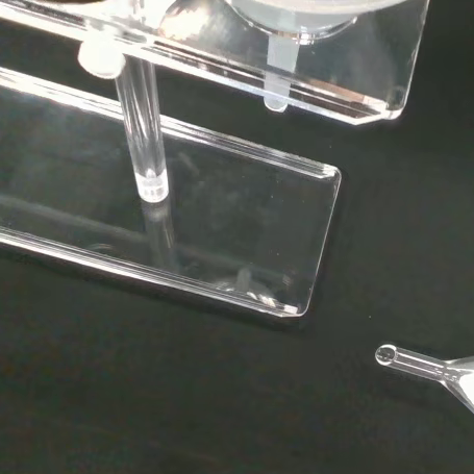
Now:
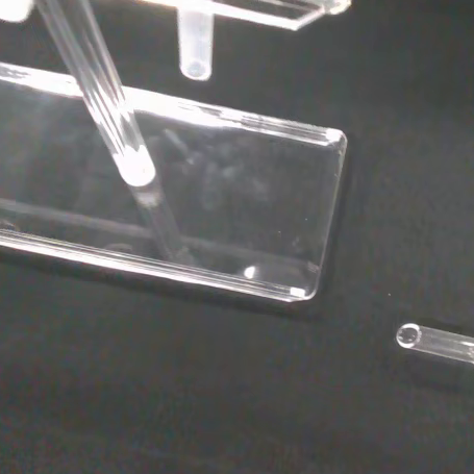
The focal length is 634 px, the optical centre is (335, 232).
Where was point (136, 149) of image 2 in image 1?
[159, 172]
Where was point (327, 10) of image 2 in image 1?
[384, 116]
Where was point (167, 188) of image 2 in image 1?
[177, 205]
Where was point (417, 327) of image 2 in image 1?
[394, 348]
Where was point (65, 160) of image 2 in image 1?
[83, 172]
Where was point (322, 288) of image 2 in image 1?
[312, 306]
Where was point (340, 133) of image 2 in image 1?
[335, 169]
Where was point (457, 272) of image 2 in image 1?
[430, 300]
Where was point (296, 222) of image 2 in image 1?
[292, 246]
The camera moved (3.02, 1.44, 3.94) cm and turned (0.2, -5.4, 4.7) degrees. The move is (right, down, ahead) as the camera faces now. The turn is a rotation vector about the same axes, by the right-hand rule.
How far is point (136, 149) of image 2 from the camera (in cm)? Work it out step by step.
Match in image 1: (159, 172)
Lens distortion: small
Corrected for the turn = (159, 172) rotated by (-0.2, 5.4, -4.7) degrees = (218, 187)
Disparity in x = 218 − 136 = 82 px
Pixels from centre = 218 − 335 = -117 px
Depth = (focal length × move right − pixels from centre × move ahead) / disparity = (634 × 3.02 − (-117) × 3.94) / 82 = (1914.68 − (-460.98)) / 82 = 2375.66 / 82 = 29.0 cm
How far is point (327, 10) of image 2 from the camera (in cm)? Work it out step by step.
Match in image 1: (384, 116)
Lens distortion: small
Corrected for the turn = (384, 116) rotated by (-0.2, 5.4, -4.7) degrees = (435, 111)
Disparity in x = 435 − 327 = 108 px
Pixels from centre = 435 − 335 = 100 px
Depth = (focal length × move right − pixels from centre × move ahead) / disparity = (634 × 3.02 − 100 × 3.94) / 108 = (1914.68 − 394) / 108 = 1520.68 / 108 = 14.1 cm
